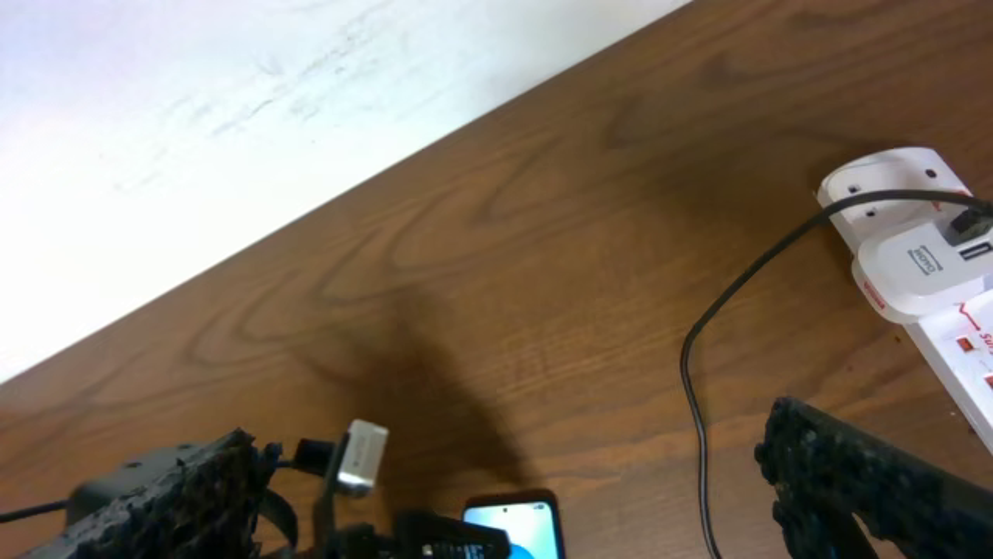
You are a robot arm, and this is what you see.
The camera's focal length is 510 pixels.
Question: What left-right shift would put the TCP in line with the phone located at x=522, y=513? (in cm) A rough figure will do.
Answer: right: 2

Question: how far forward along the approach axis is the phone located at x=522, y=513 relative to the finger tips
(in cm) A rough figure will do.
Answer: 19

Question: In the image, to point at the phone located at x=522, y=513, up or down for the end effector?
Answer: down

